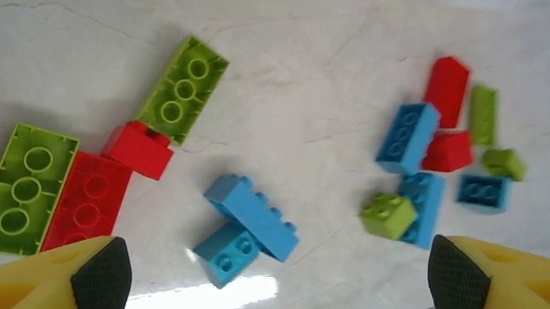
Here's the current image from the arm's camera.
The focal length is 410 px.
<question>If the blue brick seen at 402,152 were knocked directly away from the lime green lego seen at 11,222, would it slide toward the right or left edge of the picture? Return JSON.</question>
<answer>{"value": "right"}</answer>
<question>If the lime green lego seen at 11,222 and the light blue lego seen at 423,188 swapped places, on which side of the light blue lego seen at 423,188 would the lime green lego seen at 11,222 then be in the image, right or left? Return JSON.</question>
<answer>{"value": "right"}</answer>
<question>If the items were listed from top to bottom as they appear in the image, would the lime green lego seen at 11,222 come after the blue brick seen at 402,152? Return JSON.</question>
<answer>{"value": "yes"}</answer>
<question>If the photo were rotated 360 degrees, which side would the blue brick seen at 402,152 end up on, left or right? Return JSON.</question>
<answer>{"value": "right"}</answer>
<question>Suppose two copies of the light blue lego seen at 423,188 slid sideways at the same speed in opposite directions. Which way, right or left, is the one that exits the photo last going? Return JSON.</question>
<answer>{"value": "left"}</answer>
